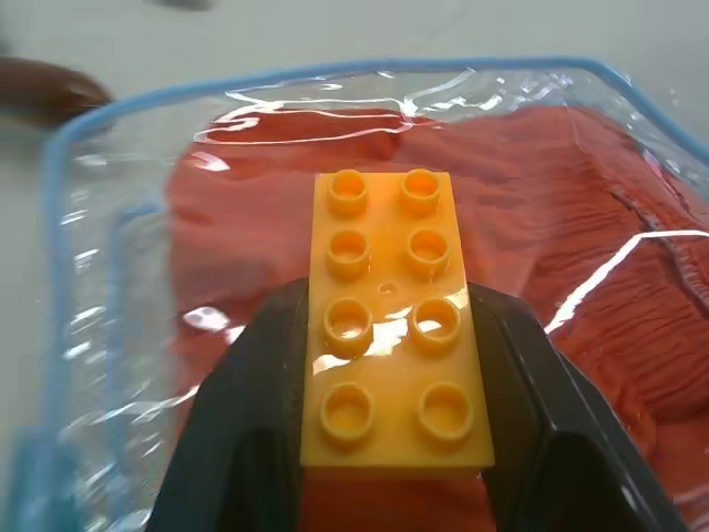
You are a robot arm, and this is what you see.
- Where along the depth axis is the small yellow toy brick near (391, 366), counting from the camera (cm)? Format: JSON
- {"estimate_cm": 8}
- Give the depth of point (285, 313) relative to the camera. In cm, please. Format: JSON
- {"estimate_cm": 8}
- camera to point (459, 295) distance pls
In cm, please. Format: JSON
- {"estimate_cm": 9}
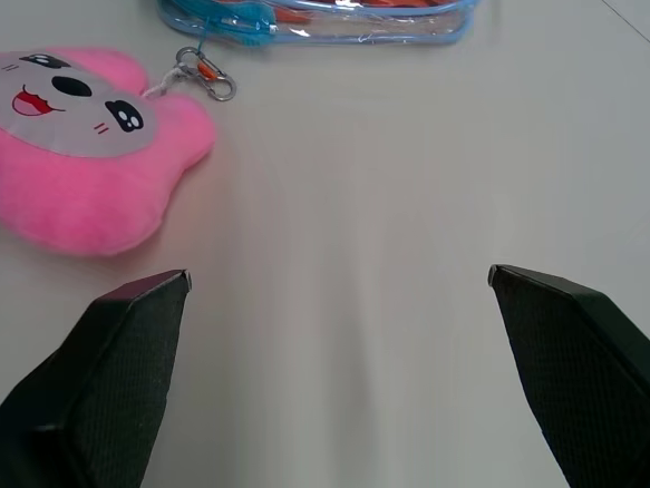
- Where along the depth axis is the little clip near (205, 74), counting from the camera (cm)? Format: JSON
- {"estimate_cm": 23}
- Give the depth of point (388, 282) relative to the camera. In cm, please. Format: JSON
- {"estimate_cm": 20}
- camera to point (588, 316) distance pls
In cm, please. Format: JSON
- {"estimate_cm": 7}
